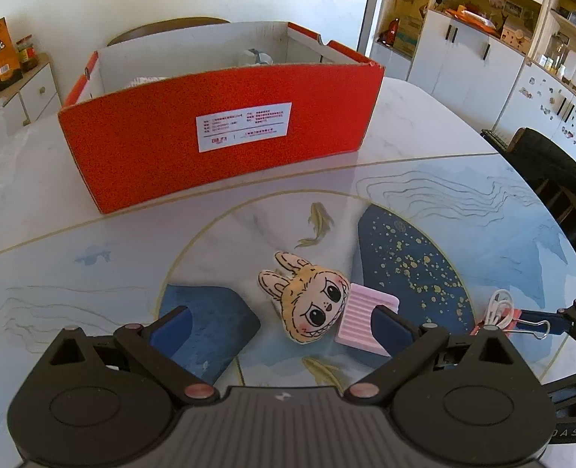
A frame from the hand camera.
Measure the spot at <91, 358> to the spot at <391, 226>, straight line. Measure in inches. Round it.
around 9 inches
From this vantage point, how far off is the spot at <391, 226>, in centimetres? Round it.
around 24 centimetres
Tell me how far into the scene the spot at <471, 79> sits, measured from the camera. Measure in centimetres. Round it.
around 154 centimetres
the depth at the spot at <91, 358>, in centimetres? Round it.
around 6 centimetres
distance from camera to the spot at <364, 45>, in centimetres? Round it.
around 244 centimetres
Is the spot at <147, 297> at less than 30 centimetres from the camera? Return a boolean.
true
